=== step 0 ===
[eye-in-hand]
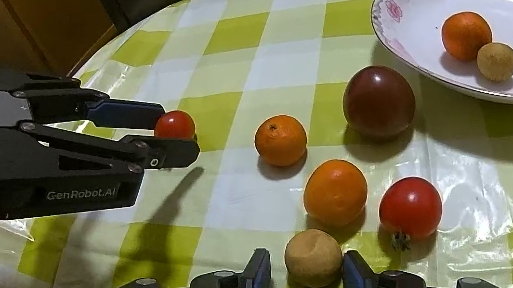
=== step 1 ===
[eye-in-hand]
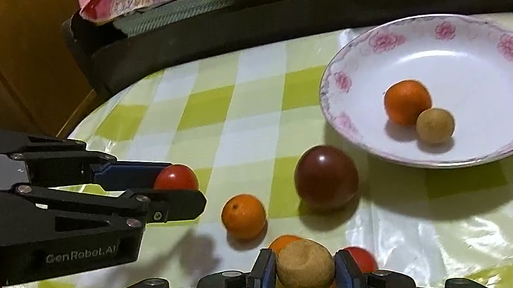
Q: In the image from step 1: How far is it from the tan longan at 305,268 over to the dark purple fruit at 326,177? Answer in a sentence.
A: The segment joining the tan longan at 305,268 and the dark purple fruit at 326,177 has a length of 94 millimetres.
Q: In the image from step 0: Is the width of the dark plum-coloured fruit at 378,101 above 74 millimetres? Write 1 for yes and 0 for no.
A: 0
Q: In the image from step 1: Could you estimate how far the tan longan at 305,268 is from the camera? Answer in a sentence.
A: The camera is separated from the tan longan at 305,268 by 137 millimetres.
